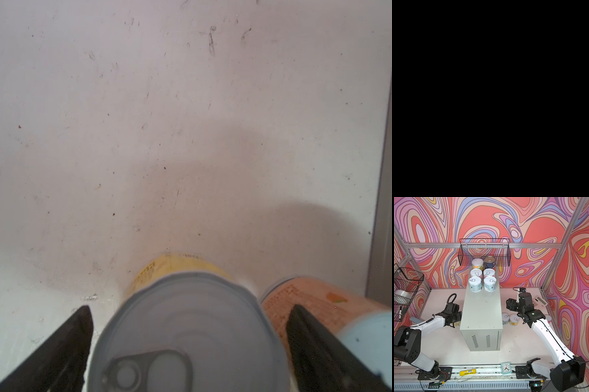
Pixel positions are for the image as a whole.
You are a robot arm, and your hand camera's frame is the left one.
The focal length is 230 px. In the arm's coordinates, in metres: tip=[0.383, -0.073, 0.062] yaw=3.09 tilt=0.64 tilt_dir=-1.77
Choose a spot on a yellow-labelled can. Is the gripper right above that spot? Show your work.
Yellow-labelled can: at (188, 342)
Going straight down, the gripper lands at: (186, 322)
Gap right in the picture ~ 0.000 m
Gap up in the picture ~ -0.004 m
Picture right, in the arm's axes = (cos(yaw), sin(yaw)) = (cos(3.09), sin(3.09)) = (-0.999, 0.052)
Picture up, in the arm's axes = (-sin(yaw), cos(yaw)) = (-0.052, -0.999)
Move = gap right * picture right + gap up * picture up = 0.000 * (-0.999, 0.052) + (-0.004) * (-0.052, -0.999) = (0.000, 0.004) m
Goal = tip + move = (0.383, -0.073) + (0.000, 0.004) = (0.383, -0.069) m
Distance to move = sqrt(0.000**2 + 0.004**2) = 0.004 m
Lined up (within 0.02 m)? 0.004 < 0.02, so yes
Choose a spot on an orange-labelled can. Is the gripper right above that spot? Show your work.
Orange-labelled can: at (318, 305)
Going straight down, the gripper lands at: (186, 322)
Gap right in the picture ~ 0.065 m
Gap up in the picture ~ 0.001 m
Picture right, in the arm's axes = (cos(yaw), sin(yaw)) = (cos(3.09), sin(3.09)) = (-0.999, 0.052)
Picture up, in the arm's axes = (-sin(yaw), cos(yaw)) = (-0.052, -0.999)
Move = gap right * picture right + gap up * picture up = 0.065 * (-0.999, 0.052) + 0.001 * (-0.052, -0.999) = (-0.065, 0.002) m
Goal = tip + move = (0.383, -0.073) + (-0.065, 0.002) = (0.318, -0.071) m
Distance to move = sqrt((-0.065)**2 + 0.002**2) = 0.065 m
Lined up (within 0.02 m)? 0.065 >= 0.02, so no
